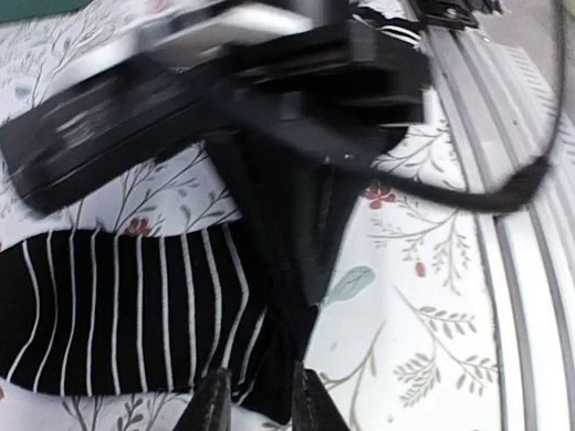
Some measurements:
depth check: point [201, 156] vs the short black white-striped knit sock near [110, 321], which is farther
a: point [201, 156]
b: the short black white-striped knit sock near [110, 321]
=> a
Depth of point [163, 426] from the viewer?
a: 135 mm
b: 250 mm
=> a
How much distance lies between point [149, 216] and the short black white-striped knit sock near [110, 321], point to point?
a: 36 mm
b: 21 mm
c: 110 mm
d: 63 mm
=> d
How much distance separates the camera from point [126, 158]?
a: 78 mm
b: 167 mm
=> a
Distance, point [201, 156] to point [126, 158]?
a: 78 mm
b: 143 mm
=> b
